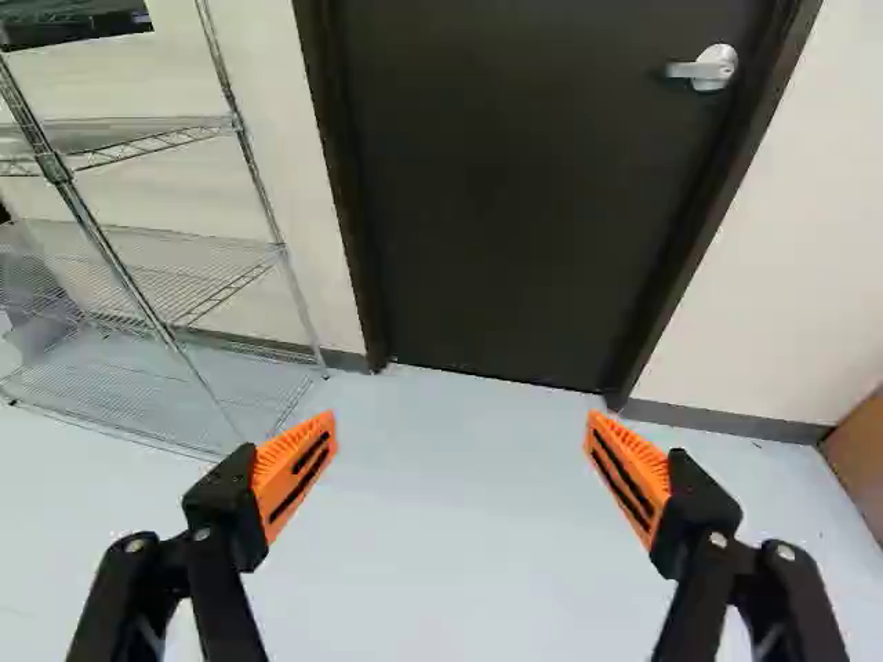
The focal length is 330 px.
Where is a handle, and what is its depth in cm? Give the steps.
Pixel: (708, 69)
Edges: (697, 56), (712, 91)
Span in the image = sqrt((712 - 697)^2 + (91 - 56)^2) = 38 px
Physical span: about 7.5 cm
Depth = focal length * physical span / span in the image = 330 * 7.5 / 38 = 65.1 cm
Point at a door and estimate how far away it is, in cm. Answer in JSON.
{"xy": [509, 208], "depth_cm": 93.0}
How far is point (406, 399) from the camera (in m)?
1.285
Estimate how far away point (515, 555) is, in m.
0.900
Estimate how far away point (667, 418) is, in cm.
120.8
